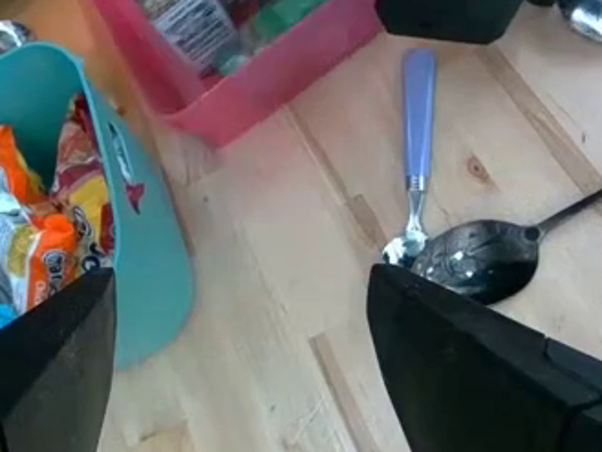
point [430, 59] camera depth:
379 millimetres.
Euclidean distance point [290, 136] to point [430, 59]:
98 millimetres.
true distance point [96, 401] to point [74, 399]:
12 millimetres.
